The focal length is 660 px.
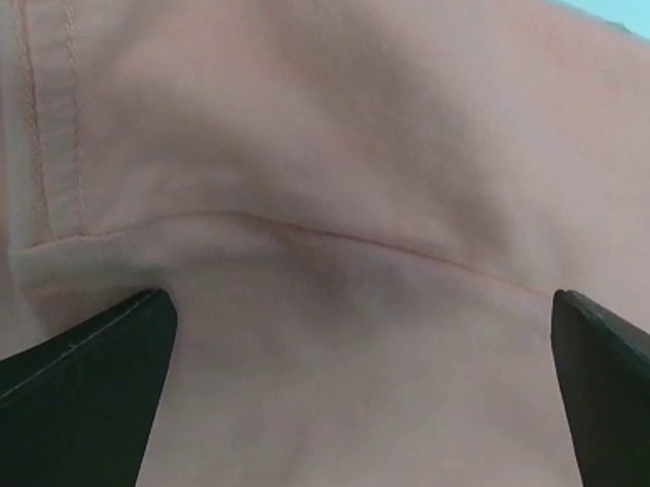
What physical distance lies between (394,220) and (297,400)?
0.052 metres

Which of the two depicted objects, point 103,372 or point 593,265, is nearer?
point 103,372

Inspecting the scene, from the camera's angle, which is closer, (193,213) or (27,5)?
(27,5)

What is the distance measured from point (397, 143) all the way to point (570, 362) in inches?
2.42

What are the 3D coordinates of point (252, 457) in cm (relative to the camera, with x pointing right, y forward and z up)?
(-1.8, 17.0, -5.3)

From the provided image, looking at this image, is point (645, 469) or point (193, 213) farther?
point (193, 213)

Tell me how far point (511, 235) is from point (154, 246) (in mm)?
88

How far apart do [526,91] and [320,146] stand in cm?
5.7

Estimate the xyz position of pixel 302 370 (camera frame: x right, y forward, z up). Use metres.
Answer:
(-0.005, 0.166, -0.031)

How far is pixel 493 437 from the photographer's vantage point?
0.626ft

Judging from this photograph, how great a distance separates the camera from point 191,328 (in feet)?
0.504

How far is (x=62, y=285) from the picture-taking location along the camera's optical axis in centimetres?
14.0

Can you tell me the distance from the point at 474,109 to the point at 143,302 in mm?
86

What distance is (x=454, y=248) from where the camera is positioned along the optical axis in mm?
166

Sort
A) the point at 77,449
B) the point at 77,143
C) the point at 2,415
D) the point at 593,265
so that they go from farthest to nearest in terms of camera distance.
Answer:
the point at 593,265, the point at 77,143, the point at 77,449, the point at 2,415

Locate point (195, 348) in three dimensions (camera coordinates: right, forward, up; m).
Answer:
(-0.029, 0.155, -0.024)

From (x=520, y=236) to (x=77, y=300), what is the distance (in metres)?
0.106

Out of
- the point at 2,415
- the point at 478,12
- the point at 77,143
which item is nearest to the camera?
the point at 2,415

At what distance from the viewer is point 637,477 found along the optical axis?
0.096m

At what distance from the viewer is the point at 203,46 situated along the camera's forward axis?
134mm

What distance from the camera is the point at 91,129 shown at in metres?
0.131

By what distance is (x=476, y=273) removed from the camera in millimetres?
170

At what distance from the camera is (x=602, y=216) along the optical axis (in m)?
0.179
